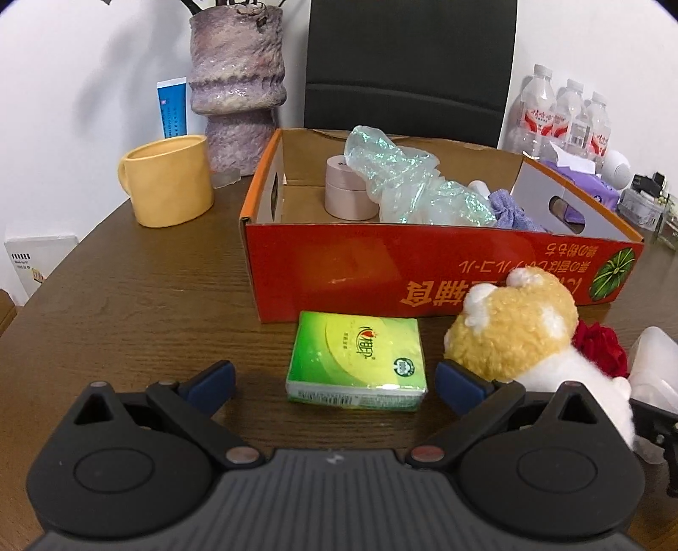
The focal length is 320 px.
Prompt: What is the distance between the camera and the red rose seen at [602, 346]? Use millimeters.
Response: About 141 mm.

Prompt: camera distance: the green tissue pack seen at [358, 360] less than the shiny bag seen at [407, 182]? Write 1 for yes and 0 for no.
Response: 1

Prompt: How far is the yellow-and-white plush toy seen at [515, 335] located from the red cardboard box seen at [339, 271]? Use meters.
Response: I get 0.095 m.

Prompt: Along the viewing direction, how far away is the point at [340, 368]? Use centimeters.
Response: 14.7 cm from the camera.

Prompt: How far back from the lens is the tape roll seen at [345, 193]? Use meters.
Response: 0.285 m or so.

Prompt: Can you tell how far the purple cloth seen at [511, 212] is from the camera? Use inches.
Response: Estimated at 11.3 in.

